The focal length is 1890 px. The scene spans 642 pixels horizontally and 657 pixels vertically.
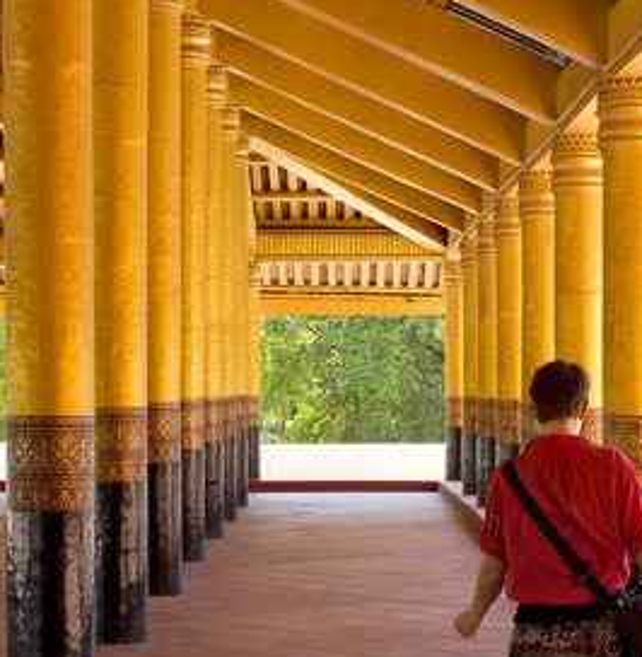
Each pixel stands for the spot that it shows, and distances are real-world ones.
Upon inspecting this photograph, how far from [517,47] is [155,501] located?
166 inches

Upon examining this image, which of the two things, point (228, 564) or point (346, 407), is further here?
point (346, 407)

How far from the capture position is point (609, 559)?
4.76m

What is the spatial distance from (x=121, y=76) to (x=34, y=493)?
9.25 feet

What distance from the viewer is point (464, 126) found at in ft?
53.4

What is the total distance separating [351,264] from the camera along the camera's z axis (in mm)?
31391

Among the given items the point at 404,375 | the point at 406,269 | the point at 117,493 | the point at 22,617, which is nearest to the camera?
the point at 22,617

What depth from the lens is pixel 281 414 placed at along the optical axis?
5283 cm

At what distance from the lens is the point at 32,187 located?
8237 millimetres

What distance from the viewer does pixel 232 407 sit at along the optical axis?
2195cm

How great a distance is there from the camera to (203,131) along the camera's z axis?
15090 millimetres

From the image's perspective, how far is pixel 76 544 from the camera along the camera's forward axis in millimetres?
8444

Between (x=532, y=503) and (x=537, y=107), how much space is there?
9149mm

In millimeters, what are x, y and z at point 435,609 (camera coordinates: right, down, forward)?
(749, 1839, 12330)

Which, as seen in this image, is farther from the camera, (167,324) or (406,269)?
(406,269)

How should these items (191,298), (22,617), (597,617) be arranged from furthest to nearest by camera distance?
(191,298)
(22,617)
(597,617)

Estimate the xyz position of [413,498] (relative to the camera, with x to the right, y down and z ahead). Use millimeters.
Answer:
(1219, 2233, 24785)

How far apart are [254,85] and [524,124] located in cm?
456

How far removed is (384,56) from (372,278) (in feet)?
57.8

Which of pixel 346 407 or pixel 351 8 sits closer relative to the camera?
pixel 351 8

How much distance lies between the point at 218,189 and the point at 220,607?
629 cm

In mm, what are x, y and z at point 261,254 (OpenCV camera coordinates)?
(-890, -1111, 28755)

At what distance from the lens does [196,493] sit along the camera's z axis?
51.2 feet
